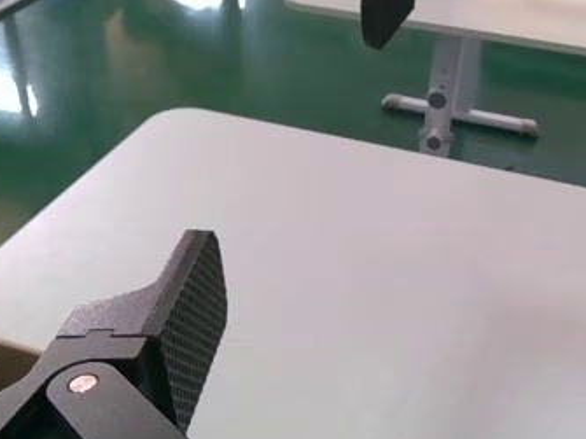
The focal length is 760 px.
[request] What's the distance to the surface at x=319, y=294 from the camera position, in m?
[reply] 0.716m
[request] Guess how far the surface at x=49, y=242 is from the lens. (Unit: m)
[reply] 0.780m
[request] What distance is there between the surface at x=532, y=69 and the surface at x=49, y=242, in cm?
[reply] 263.6cm
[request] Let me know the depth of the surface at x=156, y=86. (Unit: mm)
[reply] 2737mm
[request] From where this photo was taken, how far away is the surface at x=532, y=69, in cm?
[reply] 302.5cm
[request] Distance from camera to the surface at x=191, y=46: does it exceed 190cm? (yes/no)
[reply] yes
